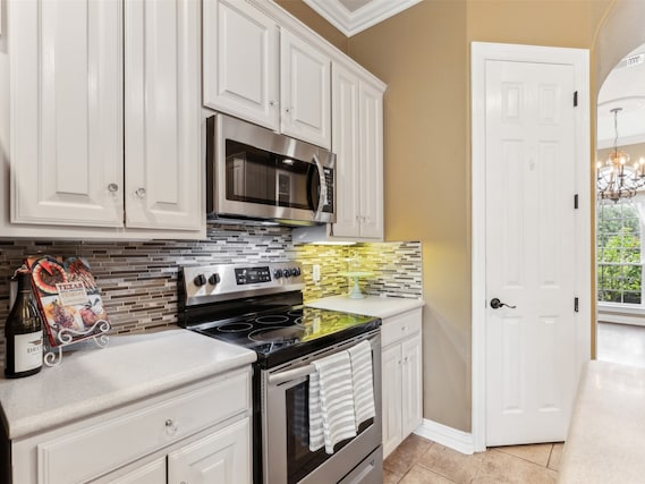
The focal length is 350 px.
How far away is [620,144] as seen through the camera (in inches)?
220

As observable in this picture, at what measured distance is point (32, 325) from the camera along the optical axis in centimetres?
106

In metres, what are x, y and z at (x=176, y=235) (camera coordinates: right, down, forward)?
(-0.58, -0.03, 1.38)

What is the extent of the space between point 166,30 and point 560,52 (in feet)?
7.44

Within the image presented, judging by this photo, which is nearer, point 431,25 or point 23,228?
point 23,228

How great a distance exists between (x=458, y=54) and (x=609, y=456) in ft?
7.31

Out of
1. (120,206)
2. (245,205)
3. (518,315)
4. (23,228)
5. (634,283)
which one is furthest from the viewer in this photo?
(634,283)

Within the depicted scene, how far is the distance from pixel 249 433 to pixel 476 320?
1.53m

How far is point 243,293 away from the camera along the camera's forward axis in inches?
73.9

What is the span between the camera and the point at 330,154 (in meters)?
2.02

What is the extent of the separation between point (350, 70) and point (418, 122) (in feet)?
1.87

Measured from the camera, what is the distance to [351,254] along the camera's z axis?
274cm

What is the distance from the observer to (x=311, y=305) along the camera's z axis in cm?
225

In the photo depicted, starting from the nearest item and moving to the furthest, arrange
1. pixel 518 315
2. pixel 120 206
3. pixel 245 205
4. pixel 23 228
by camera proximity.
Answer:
1. pixel 23 228
2. pixel 120 206
3. pixel 245 205
4. pixel 518 315

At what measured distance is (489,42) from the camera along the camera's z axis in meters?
2.16

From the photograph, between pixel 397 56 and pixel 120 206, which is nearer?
pixel 120 206

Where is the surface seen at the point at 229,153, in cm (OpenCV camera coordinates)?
(-40, -38, 151)

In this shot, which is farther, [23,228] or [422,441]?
[422,441]

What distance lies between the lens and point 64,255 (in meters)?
1.35

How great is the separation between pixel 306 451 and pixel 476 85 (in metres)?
2.22

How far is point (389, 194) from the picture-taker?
8.24 feet

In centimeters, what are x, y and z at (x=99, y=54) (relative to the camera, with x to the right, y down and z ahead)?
(-74, -62, 117)

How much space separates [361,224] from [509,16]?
1.60 meters
